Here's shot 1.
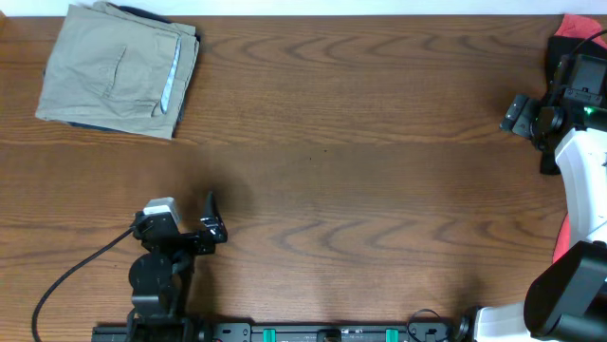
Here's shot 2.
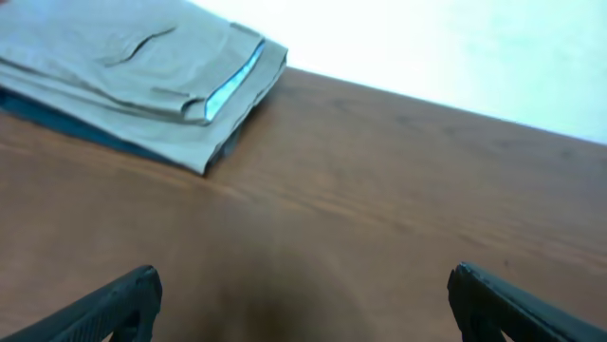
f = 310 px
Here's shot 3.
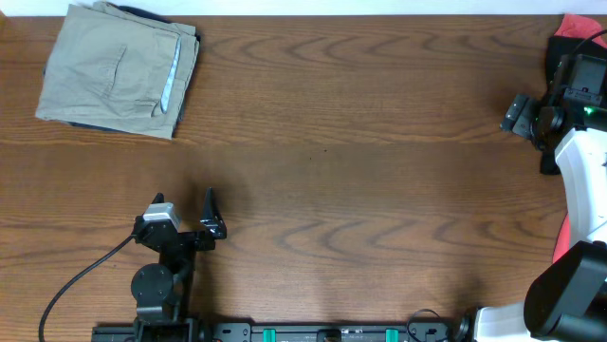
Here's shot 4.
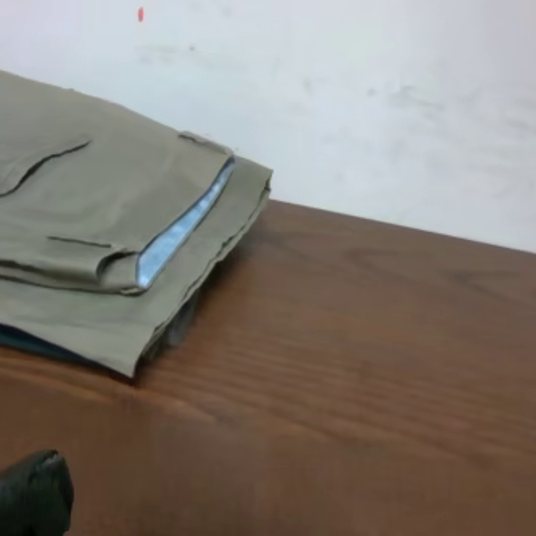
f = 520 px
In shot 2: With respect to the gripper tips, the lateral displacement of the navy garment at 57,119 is 25.9 centimetres to the left.
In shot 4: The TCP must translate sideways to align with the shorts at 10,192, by 21.2 centimetres to the left.
